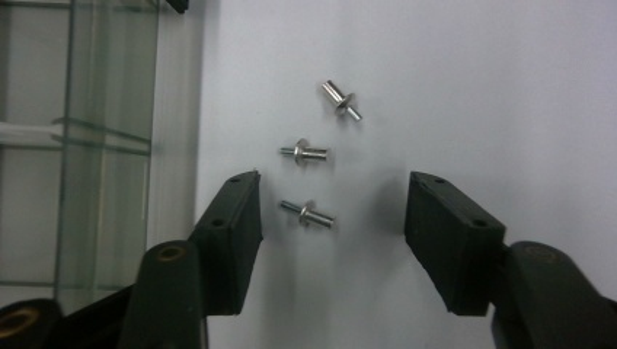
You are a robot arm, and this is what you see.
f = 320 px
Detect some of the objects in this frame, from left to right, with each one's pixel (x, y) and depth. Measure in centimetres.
1. clear glass panel: [106, 125]; 10.7 cm
2. silver metal pin: [301, 153]; 10.3 cm
3. silver metal pin: [307, 214]; 10.5 cm
4. silver metal pin: [342, 103]; 10.2 cm

